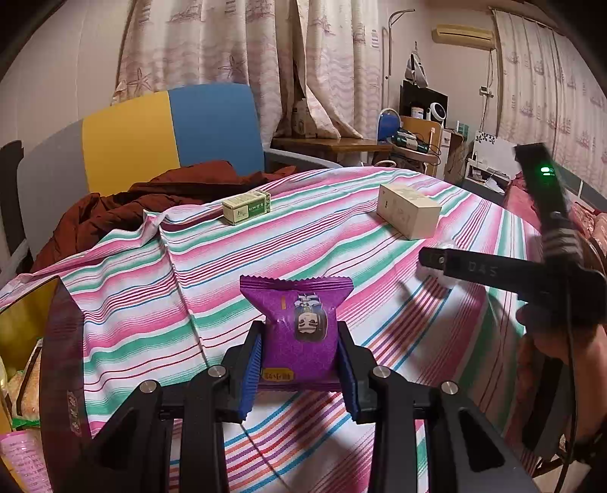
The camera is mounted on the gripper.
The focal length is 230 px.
When you look at this photo, can you tell me which of the two, the spot at (253, 212) or the spot at (216, 87), is positioned farther away from the camera that took it?
The spot at (216, 87)
Next: depth of the spot at (388, 83) minus depth of the spot at (465, 310).
Roughly 130.7 cm
What's the z-distance of the spot at (308, 404) from the camera?
Roughly 12.3 cm
